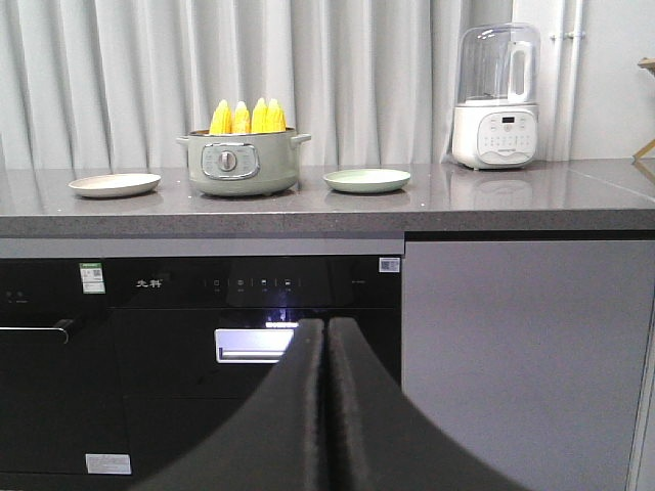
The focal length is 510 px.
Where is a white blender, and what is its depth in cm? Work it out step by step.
Location: (494, 97)
Opposite edges: (493, 168), (495, 25)
Span in pixels = √((495 − 493)² + (168 − 25)²) = 143 px
Real span ≈ 35.9 cm
Distance = focal length × real span / span in pixels = 510 × 35.9 / 143 = 128.0 cm
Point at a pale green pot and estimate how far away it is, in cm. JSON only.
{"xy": [242, 165], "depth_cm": 101.9}
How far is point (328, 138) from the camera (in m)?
1.511
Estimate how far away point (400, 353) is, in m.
1.012
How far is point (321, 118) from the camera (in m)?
1.515
